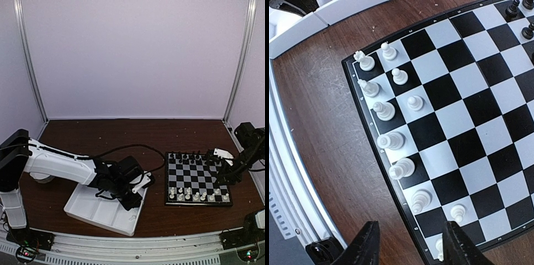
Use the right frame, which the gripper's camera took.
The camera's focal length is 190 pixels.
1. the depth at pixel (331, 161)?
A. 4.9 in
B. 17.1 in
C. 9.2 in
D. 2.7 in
C.
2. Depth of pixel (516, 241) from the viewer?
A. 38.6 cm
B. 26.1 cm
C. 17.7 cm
C.
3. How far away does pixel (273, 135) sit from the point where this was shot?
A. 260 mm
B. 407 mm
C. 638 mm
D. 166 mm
A.
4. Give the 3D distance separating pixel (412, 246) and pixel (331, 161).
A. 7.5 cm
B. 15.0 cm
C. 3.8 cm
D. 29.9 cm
B.
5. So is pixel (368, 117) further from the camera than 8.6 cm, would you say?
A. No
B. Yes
B.
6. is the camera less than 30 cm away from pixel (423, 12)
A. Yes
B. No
A.
